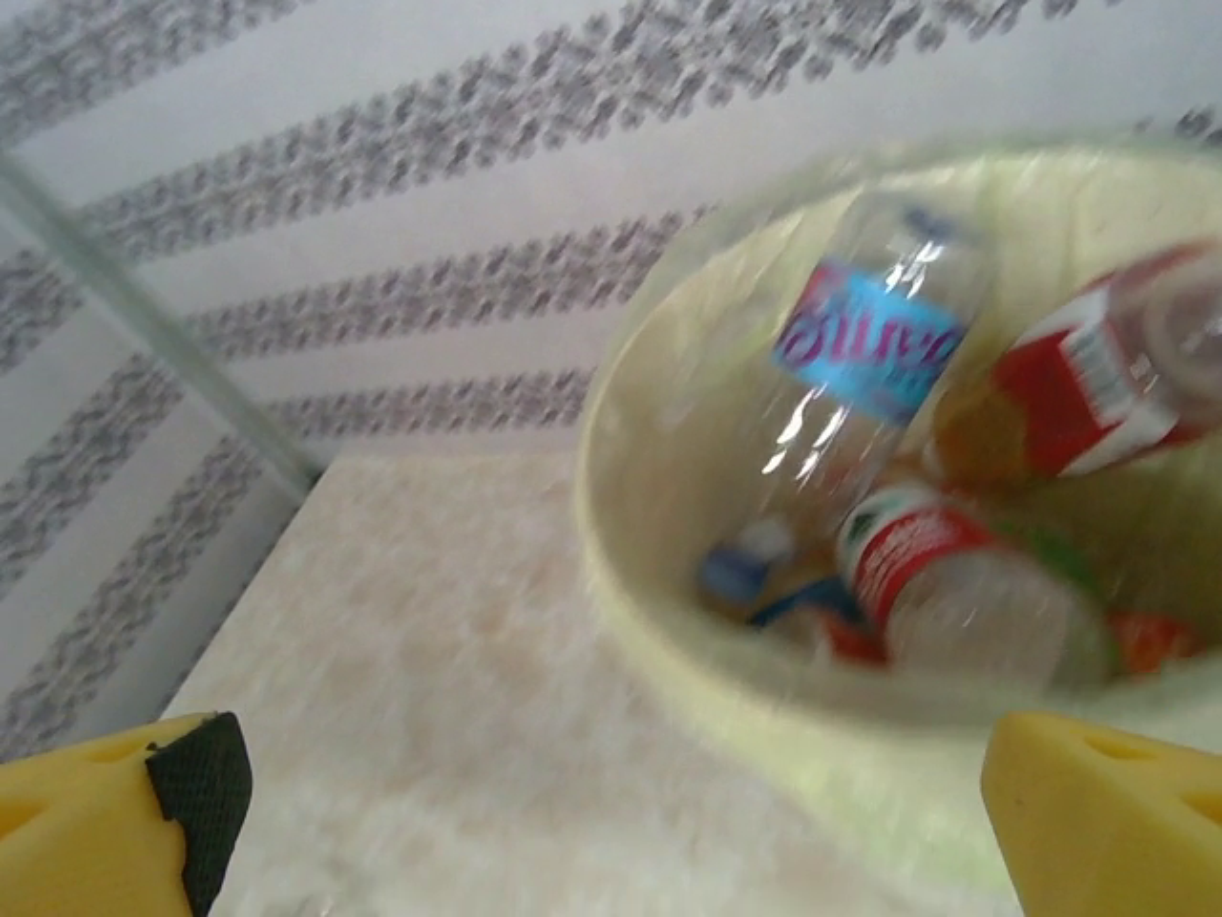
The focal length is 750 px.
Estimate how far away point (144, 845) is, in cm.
7.5
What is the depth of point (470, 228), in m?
0.594
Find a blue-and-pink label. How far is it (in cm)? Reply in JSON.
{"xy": [871, 344], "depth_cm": 30.2}
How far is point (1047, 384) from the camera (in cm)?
28.9
